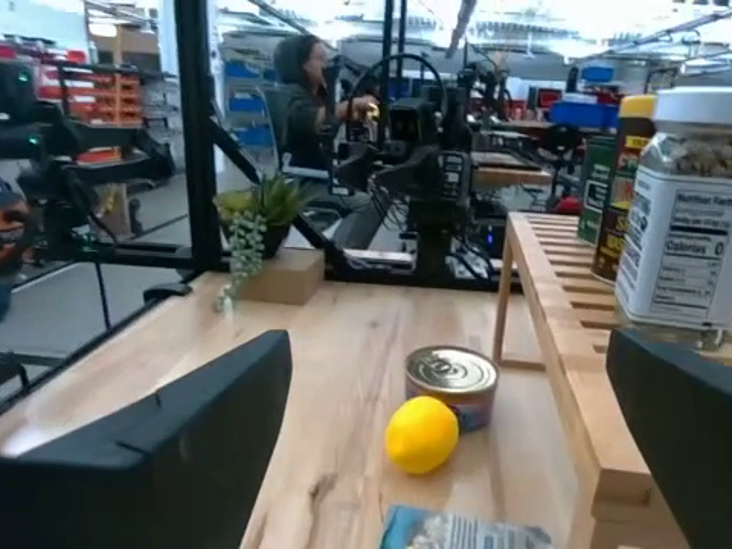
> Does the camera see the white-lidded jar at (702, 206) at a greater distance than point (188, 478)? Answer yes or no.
Yes.
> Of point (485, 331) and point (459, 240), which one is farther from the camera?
Point (459, 240).
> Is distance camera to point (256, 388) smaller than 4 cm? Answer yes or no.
No.
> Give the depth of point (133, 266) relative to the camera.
83.6 cm.
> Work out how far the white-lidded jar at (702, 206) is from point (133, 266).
82.8 cm.
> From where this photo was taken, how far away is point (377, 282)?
77.1 cm.
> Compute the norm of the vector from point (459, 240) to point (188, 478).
72.6 cm.
